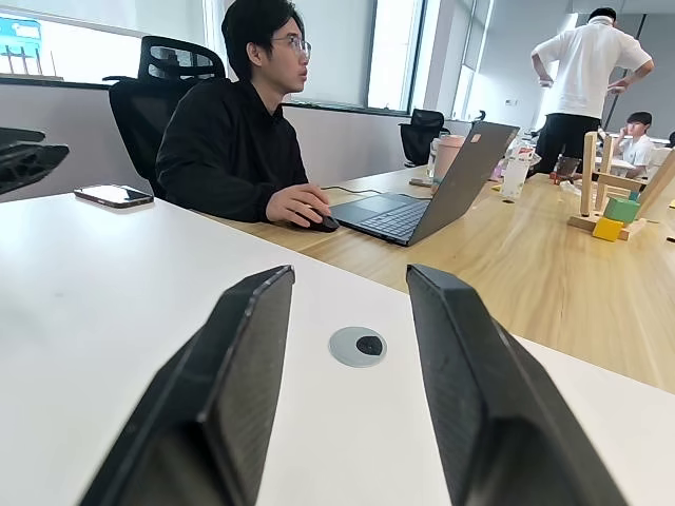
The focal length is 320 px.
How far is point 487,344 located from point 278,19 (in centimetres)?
101.2

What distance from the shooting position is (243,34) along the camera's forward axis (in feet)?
2.707

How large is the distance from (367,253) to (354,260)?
4.1 centimetres

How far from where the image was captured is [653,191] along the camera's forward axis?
2.227 ft

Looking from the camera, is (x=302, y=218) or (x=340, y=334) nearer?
(x=340, y=334)

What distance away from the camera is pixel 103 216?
577 mm

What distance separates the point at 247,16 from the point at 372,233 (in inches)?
26.01

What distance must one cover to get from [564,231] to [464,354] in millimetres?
913

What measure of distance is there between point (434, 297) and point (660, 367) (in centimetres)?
43.4

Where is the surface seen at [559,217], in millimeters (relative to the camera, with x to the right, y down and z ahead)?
(631, -146, 929)

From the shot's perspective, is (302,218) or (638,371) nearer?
(638,371)

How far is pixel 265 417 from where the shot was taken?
0.071m

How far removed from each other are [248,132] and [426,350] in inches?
35.24

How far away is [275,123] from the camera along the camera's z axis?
921 millimetres

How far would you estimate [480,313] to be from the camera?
6.7 cm

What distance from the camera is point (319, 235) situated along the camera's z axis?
631 millimetres

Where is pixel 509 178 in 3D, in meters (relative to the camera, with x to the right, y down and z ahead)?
(0.521, -0.277, 0.992)

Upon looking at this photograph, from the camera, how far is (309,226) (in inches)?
25.12

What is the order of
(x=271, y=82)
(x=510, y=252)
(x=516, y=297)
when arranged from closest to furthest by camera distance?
(x=516, y=297), (x=510, y=252), (x=271, y=82)

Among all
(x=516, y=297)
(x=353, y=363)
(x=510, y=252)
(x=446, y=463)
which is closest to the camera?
(x=446, y=463)

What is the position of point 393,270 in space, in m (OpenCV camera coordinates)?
(0.084, 0.003, 0.512)

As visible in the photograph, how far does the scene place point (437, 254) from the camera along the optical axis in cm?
58.5

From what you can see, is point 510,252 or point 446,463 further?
point 510,252
